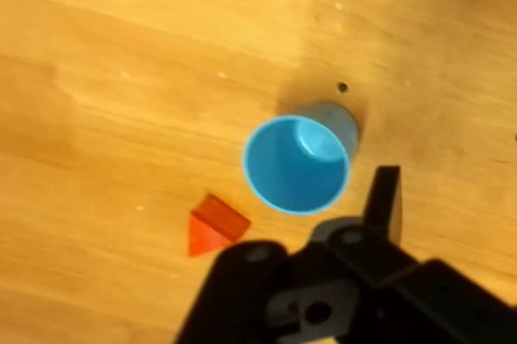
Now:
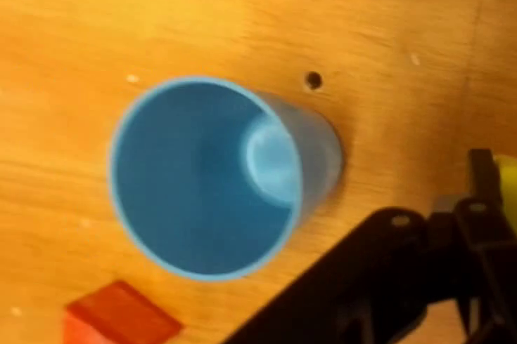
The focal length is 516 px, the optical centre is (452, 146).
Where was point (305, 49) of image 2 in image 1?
[338, 69]
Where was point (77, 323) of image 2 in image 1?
[197, 221]
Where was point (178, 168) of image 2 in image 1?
[271, 148]
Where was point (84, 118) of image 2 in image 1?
[189, 97]
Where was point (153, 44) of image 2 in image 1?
[237, 55]
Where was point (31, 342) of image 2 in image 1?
[156, 228]
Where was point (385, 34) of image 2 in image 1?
[389, 64]
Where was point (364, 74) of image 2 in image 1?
[375, 87]
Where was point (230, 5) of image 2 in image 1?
[289, 36]
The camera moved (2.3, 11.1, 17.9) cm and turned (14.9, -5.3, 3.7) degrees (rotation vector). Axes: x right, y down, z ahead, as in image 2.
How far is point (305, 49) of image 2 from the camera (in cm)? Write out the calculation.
In image 1: (338, 69)
Lens distortion: small
Corrected for the turn = (338, 69) rotated by (-14.9, 5.3, -3.7) degrees = (387, 210)
Parallax in y = 210 − 49 = 161 px
Pixels from centre = 210 − 146 = 64 px
Depth = (focal length × move down − pixels from centre × move ahead) ÷ parallax = (516 × 11.1 − 64 × 17.9) ÷ 161 = (5727.6 − 1145.6) ÷ 161 = 4582 ÷ 161 = 28.5 cm
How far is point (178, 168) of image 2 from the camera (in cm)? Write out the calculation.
In image 1: (271, 148)
Lens distortion: small
Corrected for the turn = (271, 148) rotated by (-14.9, 5.3, -3.7) degrees = (322, 294)
Parallax in x = 322 − 178 = 144 px
Pixels from centre = 322 − 452 = -130 px
Depth = (focal length × move right − pixels from centre × move ahead) ÷ parallax = (516 × 2.3 − (-130) × 17.9) ÷ 144 = (1186.8 − (-2327)) ÷ 144 = 3513.8 ÷ 144 = 24.4 cm
